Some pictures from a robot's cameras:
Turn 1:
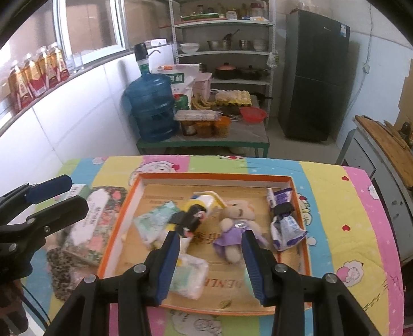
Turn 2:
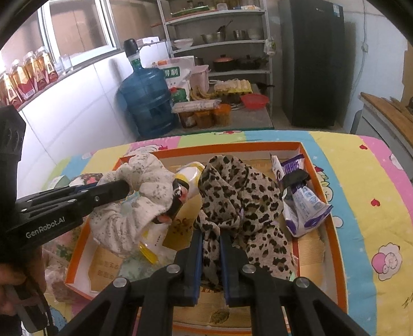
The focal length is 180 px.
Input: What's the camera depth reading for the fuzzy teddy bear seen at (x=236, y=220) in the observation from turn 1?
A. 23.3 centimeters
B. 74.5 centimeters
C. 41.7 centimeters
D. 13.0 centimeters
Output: A
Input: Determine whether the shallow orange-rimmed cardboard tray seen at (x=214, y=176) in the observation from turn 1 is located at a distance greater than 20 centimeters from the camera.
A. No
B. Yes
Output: B
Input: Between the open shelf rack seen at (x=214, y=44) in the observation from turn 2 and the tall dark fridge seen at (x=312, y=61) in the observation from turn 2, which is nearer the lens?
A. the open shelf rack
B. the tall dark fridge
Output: B
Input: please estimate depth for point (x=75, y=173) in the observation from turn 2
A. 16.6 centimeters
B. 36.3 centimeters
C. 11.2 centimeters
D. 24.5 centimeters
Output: B
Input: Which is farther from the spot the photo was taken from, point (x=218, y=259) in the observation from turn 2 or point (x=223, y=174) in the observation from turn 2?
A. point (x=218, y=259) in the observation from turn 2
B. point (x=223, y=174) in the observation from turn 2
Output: B
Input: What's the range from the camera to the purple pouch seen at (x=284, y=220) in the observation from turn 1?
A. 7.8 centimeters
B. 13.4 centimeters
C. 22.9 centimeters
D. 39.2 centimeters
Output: C
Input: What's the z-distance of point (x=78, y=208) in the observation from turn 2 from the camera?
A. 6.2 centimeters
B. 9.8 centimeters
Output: B
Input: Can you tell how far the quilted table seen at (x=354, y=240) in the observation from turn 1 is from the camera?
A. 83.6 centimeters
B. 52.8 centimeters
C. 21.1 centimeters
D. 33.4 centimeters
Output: C
